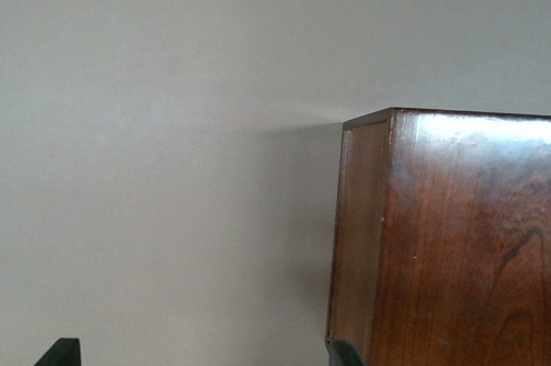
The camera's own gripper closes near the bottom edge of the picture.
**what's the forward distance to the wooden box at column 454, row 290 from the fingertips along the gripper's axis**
27.1cm

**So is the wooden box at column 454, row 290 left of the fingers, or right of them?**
right

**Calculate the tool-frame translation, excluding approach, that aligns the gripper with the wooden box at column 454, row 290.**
right 24.3cm / down 5.3cm

